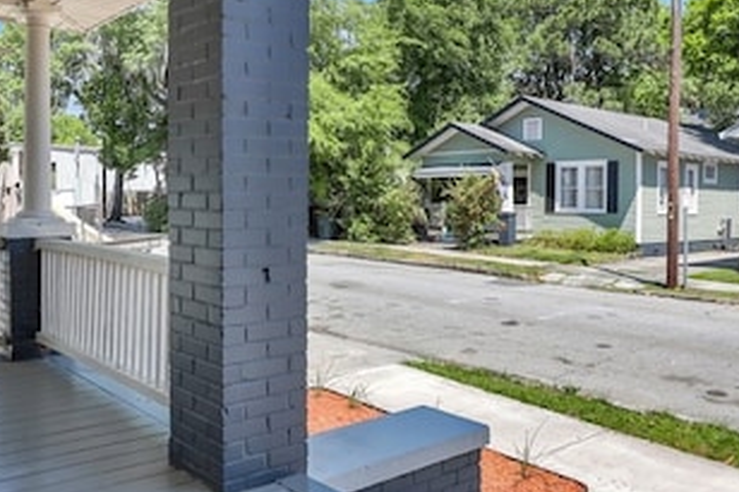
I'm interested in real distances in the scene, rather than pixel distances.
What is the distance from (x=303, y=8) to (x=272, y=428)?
1.62m

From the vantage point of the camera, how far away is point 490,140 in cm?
1937

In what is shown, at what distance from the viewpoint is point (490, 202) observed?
57.9 ft

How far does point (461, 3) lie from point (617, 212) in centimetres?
1266

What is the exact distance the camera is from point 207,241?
269 centimetres

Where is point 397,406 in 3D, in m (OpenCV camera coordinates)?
(0.18, 1.19, 5.62)

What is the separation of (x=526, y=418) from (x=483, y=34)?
2400cm

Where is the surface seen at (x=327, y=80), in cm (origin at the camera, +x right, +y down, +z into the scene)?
(-125, -472, 2063)

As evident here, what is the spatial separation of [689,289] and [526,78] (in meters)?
23.0

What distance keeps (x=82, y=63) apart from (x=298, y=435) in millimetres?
18896

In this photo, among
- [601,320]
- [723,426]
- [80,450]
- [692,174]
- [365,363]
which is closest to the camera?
[80,450]

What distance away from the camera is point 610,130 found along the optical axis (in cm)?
1784

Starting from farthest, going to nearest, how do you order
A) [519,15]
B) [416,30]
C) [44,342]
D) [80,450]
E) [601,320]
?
[519,15], [416,30], [601,320], [44,342], [80,450]

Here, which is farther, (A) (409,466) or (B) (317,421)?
(B) (317,421)

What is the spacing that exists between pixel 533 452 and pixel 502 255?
1181cm

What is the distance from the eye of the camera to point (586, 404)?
5.84m

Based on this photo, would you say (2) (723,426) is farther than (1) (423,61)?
No

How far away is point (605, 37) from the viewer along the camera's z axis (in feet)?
105

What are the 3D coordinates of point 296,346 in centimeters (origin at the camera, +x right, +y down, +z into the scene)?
(-29, 39, 286)

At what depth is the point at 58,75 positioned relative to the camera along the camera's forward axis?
1930 cm

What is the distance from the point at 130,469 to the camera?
2945 millimetres

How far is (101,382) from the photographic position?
164 inches
